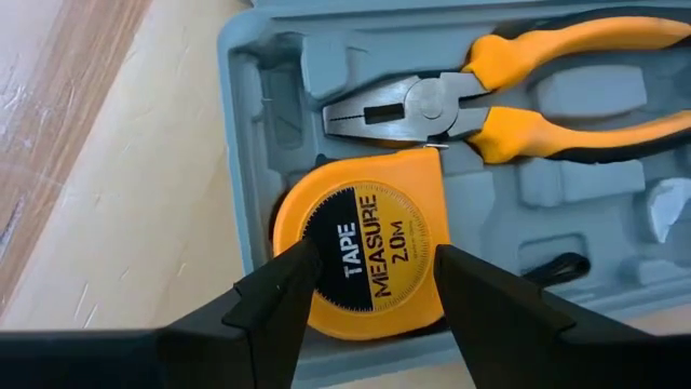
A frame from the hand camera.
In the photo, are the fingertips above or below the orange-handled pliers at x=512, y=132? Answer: Below
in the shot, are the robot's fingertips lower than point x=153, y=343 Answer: No
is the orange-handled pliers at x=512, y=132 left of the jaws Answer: No
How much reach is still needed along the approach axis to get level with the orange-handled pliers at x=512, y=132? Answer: 2.4 cm
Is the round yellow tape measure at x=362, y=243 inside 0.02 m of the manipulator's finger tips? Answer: Yes
